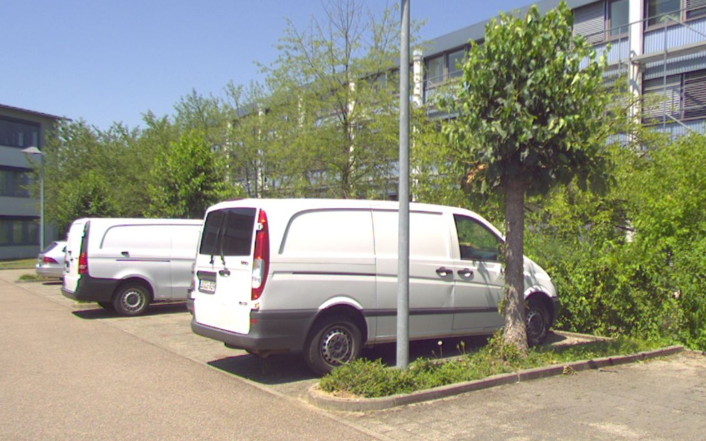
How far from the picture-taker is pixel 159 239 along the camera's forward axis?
44.3 ft

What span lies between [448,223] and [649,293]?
3216mm

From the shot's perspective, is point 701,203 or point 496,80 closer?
point 496,80

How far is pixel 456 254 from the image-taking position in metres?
7.98

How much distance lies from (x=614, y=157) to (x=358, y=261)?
9.95 feet

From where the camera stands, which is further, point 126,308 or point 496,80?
point 126,308

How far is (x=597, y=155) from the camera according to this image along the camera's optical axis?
715 cm

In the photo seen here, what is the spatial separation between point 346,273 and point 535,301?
6.78 feet

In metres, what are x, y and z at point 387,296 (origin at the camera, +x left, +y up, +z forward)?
(-0.40, -0.82, 7.32)

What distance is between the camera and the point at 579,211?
1295 cm

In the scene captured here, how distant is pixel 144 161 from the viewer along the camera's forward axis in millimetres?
34707

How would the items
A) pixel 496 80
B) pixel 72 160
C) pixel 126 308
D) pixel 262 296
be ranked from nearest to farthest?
1. pixel 262 296
2. pixel 496 80
3. pixel 126 308
4. pixel 72 160

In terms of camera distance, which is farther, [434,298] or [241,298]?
[434,298]

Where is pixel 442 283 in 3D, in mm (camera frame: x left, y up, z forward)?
(-1082, -726, 7800)

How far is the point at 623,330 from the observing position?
9.16m

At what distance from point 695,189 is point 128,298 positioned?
1016cm

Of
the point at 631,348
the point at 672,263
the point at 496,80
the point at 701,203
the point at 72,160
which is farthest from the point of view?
the point at 72,160

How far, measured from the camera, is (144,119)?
34456 millimetres

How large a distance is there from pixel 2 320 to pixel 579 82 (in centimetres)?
1185

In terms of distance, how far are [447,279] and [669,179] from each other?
18.4ft

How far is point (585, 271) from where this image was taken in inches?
381

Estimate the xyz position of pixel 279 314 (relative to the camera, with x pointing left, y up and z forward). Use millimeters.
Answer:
(704, -908, 6608)

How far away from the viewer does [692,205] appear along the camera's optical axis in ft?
31.7
